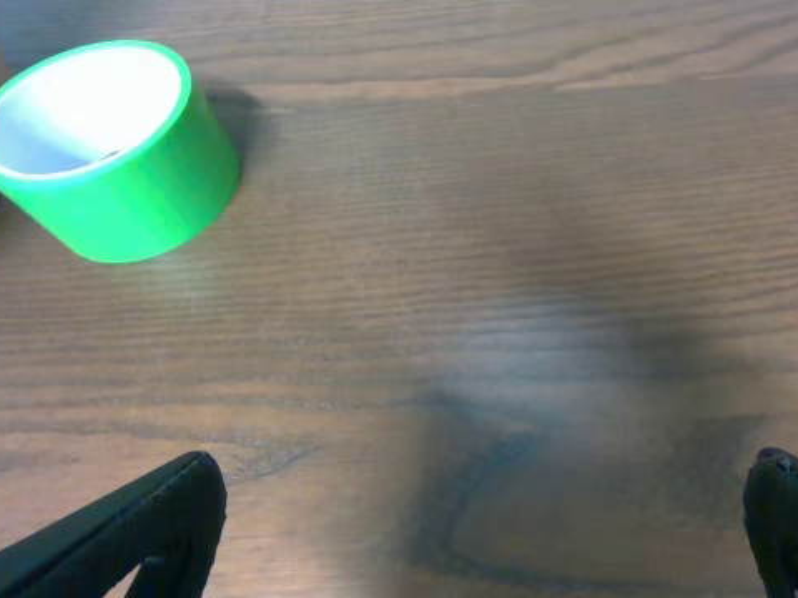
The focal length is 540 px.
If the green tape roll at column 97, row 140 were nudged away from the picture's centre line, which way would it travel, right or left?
Left.
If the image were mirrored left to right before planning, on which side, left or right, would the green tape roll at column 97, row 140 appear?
Right.
